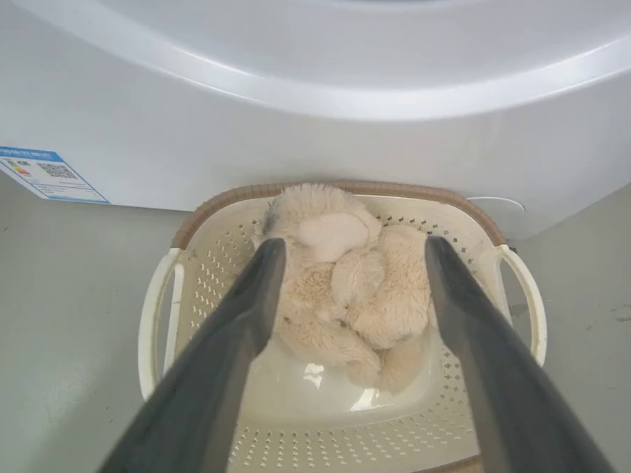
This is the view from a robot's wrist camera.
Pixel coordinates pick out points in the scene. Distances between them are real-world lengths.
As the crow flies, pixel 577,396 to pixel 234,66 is 53.2cm.
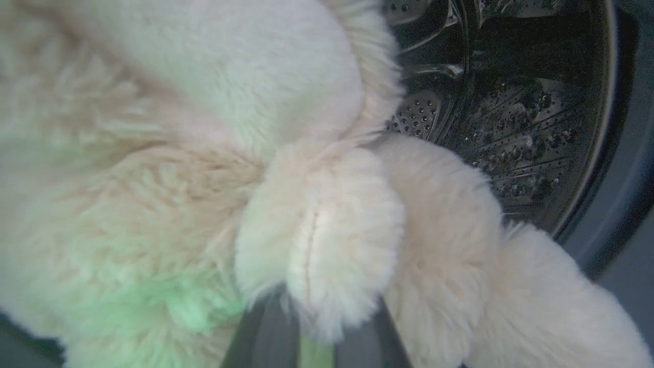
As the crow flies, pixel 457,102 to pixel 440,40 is 10.4cm.
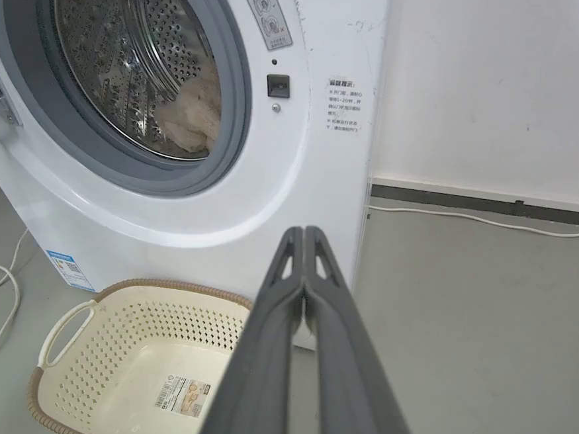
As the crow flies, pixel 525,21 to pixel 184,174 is 71.4cm.
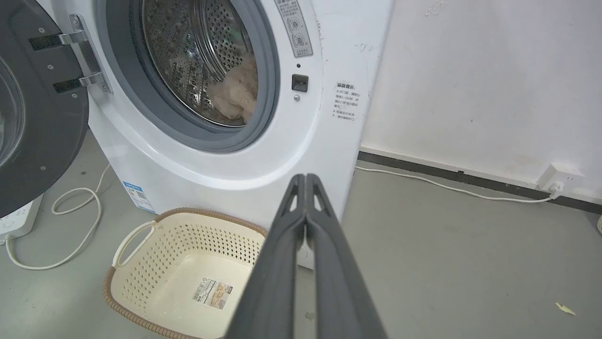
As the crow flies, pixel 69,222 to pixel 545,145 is 152.5cm.
